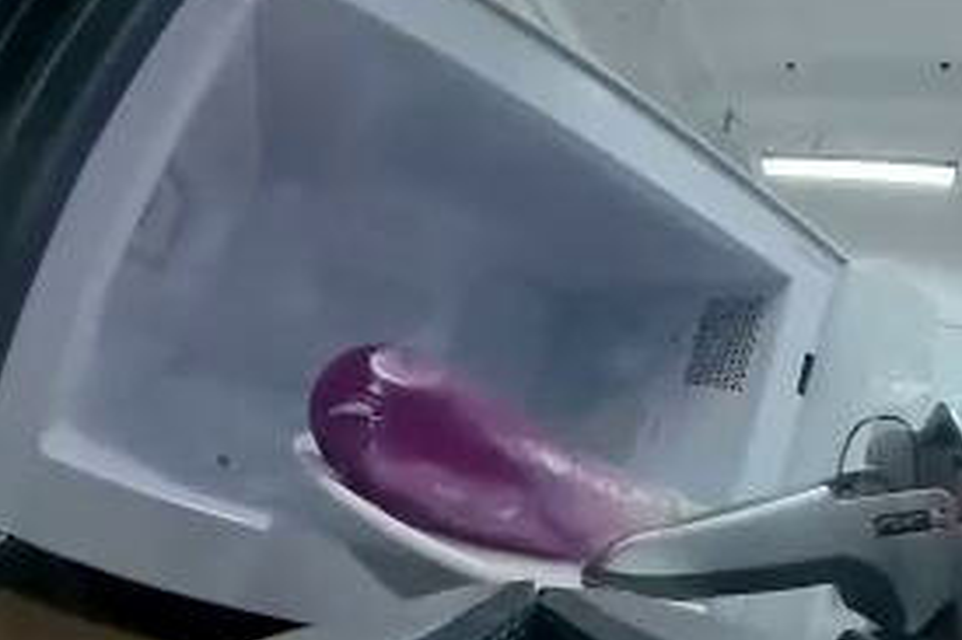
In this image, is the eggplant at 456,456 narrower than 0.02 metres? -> No.
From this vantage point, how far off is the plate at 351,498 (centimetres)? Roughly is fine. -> 13 centimetres.
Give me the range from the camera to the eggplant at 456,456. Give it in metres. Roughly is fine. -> 0.15 metres.
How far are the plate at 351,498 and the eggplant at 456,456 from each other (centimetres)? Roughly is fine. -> 3 centimetres.
